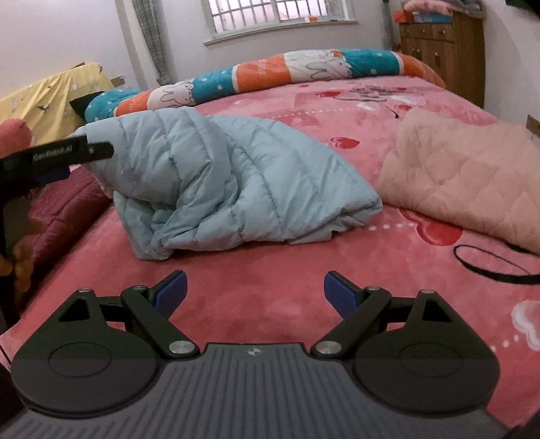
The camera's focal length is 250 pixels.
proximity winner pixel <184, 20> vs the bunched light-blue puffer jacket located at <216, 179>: the bunched light-blue puffer jacket located at <216, 179>
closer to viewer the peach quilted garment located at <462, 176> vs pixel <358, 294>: pixel <358, 294>
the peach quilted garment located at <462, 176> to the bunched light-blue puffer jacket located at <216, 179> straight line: 27.4 cm
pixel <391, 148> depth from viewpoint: 37.1 cm
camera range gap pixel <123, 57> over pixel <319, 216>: 152.9 cm
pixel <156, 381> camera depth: 4.5 cm
